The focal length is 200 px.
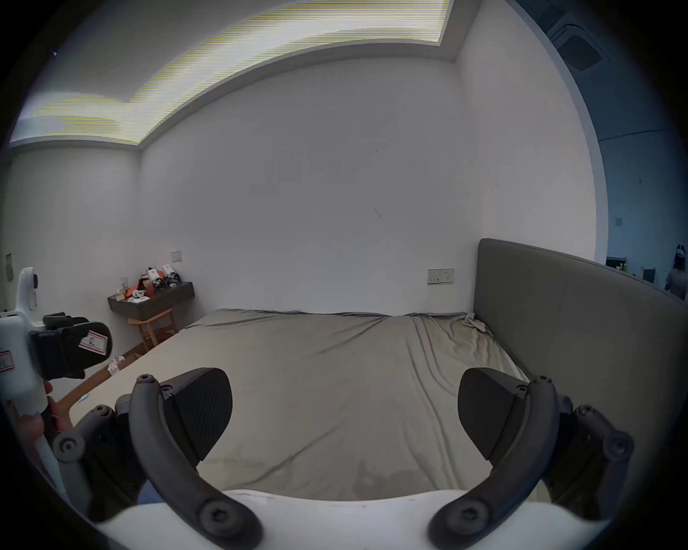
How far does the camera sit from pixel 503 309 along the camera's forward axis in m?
0.820

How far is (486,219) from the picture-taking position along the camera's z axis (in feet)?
3.436

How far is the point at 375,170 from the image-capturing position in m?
1.113

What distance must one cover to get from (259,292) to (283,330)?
1.357 ft

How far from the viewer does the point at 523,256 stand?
655 mm

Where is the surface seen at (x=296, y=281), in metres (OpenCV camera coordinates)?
(-0.326, 0.043, 1.363)

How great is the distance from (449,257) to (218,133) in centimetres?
195.6

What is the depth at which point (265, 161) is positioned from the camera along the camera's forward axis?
1182 millimetres

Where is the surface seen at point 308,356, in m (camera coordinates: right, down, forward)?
(-0.169, 0.388, 0.916)

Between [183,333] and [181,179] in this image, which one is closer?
[183,333]

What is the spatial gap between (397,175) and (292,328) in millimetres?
1121

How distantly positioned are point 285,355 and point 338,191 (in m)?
0.977

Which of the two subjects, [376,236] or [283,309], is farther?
[283,309]

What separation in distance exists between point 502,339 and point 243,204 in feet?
5.896

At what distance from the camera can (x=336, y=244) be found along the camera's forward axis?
4.134 feet

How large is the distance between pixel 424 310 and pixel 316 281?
0.754 m

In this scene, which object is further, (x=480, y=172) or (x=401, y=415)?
(x=480, y=172)

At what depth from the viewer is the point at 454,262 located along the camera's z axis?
117.8 centimetres

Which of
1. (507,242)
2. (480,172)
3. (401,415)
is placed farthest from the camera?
(480,172)

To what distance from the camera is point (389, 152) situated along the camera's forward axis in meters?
1.071

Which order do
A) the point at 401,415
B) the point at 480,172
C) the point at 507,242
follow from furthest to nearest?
the point at 480,172 > the point at 507,242 > the point at 401,415

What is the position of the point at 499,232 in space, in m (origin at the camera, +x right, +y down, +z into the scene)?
(0.885, -0.247, 0.924)

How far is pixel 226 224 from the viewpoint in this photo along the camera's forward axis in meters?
1.334
